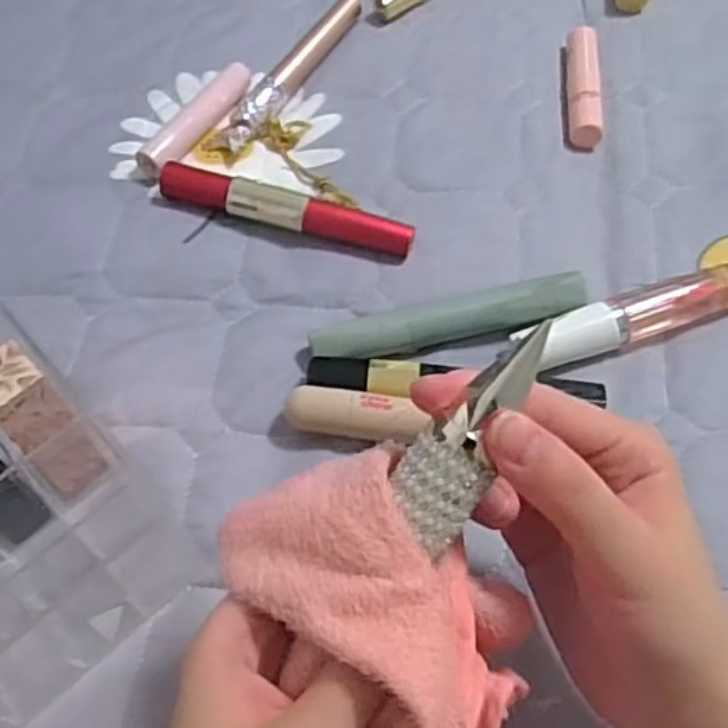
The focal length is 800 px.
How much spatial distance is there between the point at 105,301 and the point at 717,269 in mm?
285

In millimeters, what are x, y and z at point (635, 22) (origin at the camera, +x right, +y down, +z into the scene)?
(158, -200, 487)

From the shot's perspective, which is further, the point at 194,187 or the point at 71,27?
the point at 71,27

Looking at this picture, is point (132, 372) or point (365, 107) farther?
point (365, 107)

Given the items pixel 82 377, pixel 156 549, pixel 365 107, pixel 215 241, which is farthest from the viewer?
pixel 365 107

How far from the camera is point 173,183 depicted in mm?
397

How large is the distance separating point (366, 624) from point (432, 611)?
17 mm

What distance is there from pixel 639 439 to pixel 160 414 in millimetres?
202

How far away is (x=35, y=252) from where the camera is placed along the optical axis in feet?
1.310

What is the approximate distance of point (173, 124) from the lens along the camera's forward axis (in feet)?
1.385

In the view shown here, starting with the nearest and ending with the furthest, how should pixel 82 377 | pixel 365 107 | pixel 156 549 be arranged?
pixel 156 549, pixel 82 377, pixel 365 107

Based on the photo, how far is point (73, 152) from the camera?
430mm

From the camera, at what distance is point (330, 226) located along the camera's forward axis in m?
0.390

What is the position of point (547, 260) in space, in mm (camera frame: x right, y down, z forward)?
(89, -50, 398)

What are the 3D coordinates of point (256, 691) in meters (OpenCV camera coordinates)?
(-0.029, 0.089, 0.216)

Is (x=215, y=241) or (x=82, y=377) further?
(x=215, y=241)

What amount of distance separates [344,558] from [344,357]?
0.156m

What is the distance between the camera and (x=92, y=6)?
487 millimetres

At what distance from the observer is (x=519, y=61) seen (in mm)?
467

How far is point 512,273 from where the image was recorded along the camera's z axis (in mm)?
392

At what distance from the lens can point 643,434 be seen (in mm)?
246

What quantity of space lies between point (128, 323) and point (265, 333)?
0.066 metres

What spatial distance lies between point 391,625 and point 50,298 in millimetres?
256
